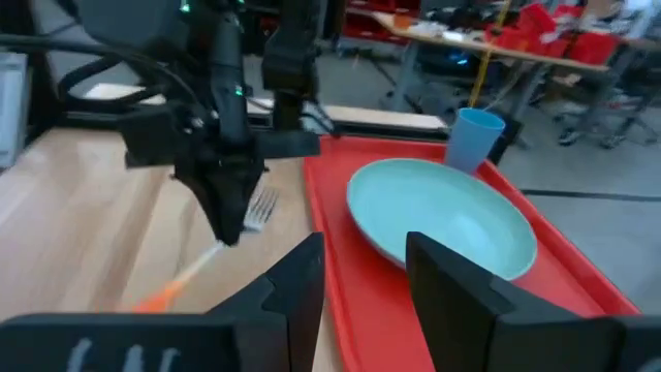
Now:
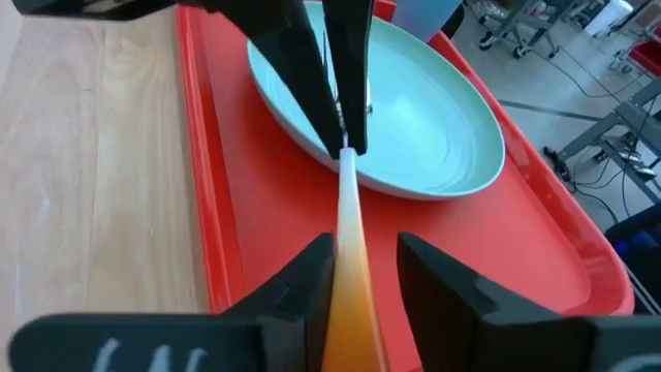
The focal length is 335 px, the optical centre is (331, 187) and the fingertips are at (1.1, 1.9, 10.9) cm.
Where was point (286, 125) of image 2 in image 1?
[373, 244]
